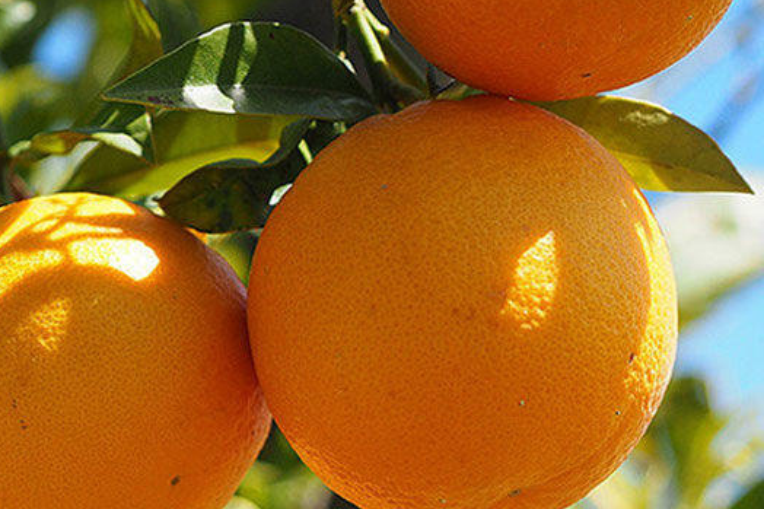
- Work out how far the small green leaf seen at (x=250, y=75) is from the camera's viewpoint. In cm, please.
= 37.9
